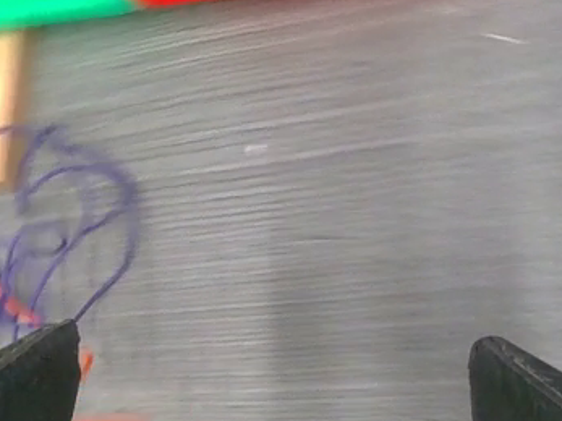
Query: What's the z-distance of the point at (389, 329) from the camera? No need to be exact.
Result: 24 centimetres
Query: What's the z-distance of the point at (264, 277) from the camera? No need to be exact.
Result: 26 centimetres
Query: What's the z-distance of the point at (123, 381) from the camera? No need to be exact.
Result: 27 centimetres
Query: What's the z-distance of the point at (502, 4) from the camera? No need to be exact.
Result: 25 centimetres
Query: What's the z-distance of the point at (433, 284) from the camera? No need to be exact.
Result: 24 centimetres
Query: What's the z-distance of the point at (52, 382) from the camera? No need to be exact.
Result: 13 centimetres
